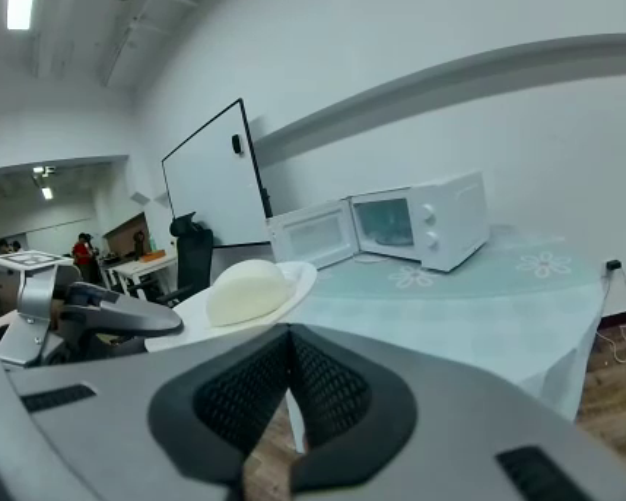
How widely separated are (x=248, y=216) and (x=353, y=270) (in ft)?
2.63

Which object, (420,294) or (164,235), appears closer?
(420,294)

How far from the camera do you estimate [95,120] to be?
169.0 cm

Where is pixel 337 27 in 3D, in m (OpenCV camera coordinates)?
(0.172, -1.173, 0.822)

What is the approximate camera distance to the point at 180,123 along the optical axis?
1.67 meters

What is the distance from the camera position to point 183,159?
153.7cm

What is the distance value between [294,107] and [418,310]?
1.20 meters

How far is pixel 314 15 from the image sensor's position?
32.91 inches

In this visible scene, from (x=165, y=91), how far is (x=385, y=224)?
8.468ft

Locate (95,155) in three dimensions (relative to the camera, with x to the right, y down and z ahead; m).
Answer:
(-2.644, -1.056, 1.770)

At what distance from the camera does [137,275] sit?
5.942 ft

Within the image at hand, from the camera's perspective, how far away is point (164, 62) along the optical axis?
156.0cm

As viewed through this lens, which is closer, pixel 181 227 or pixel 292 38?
pixel 292 38

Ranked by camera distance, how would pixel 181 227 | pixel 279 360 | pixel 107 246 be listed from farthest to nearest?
pixel 107 246 → pixel 181 227 → pixel 279 360

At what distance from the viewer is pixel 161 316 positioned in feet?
0.58

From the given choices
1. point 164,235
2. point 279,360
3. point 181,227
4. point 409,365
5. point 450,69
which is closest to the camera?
point 409,365

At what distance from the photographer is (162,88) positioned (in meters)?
1.69

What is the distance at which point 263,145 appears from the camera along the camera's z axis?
1.45m

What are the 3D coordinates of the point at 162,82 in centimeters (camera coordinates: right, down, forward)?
(-166.0, -182.6, 166.5)

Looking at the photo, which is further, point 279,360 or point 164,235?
point 164,235

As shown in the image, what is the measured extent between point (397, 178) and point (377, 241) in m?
0.46

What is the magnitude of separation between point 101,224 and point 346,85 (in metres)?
6.80

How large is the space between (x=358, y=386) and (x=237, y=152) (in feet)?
4.50
